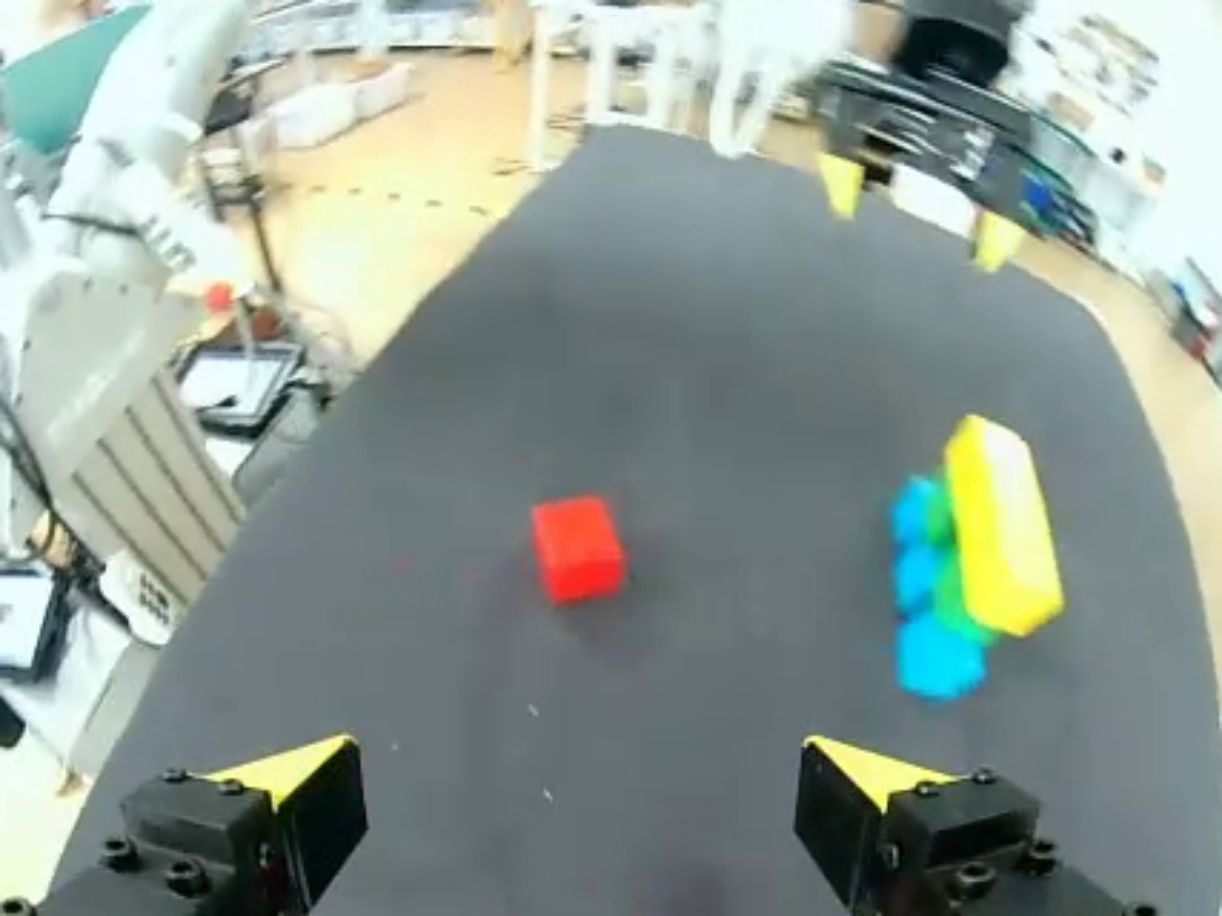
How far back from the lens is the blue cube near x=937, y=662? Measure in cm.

25 centimetres from the camera.

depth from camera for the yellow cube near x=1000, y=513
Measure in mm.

About 214 millimetres from the camera.

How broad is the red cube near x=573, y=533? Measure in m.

My estimate is 0.03 metres.

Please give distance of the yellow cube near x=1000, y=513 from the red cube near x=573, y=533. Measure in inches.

Roughly 7 inches.

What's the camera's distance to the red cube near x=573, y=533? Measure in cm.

The depth is 25 centimetres.

